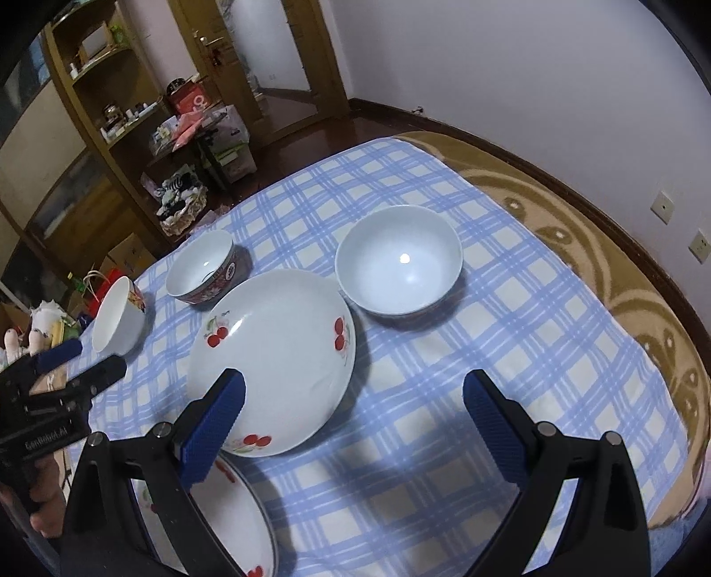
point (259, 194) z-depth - 43 centimetres
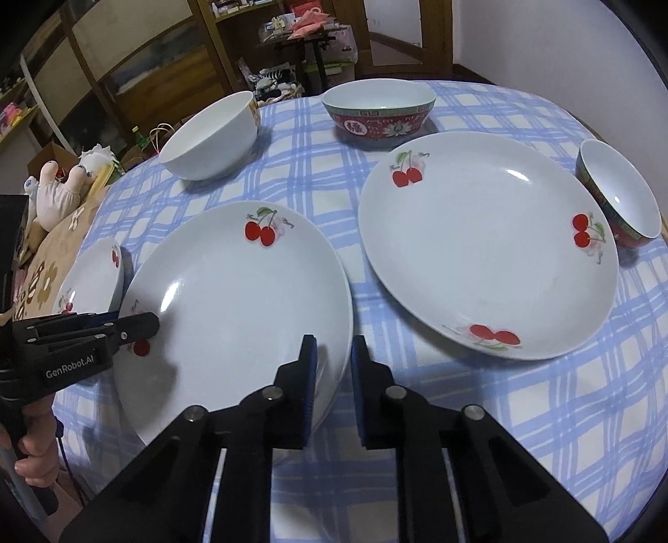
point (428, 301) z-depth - 14 centimetres
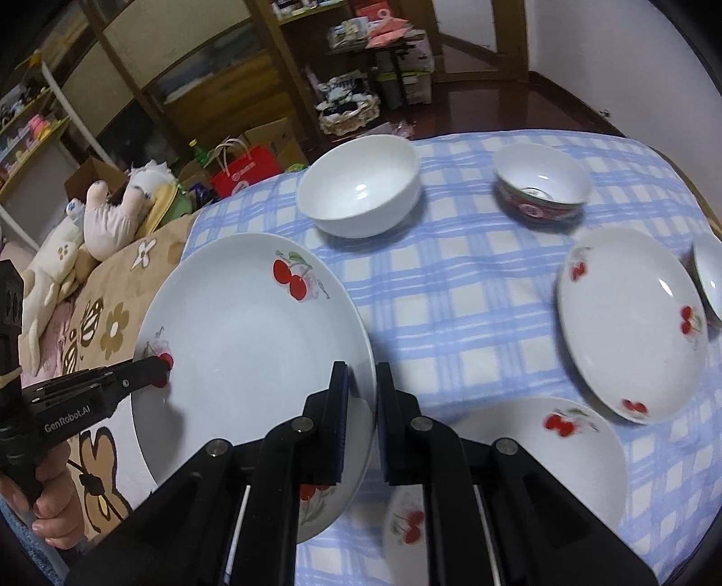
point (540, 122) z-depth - 103 centimetres
